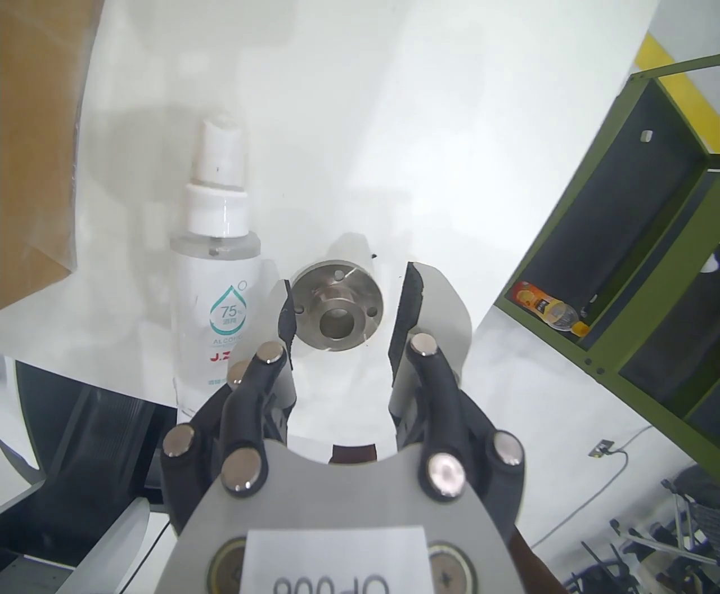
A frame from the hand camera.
How far does the camera sit from the round metal flange @ (337, 313)? Measure in inches.
=> 5.8
Tell me the distance between the camera and pixel (463, 418). Measure in inches.
=> 2.8
Pixel (568, 316) or pixel (335, 416): which one is nearer the camera?
=> pixel (335, 416)
What distance separates pixel (72, 193) from the camera? Measure in inches.
=> 5.0
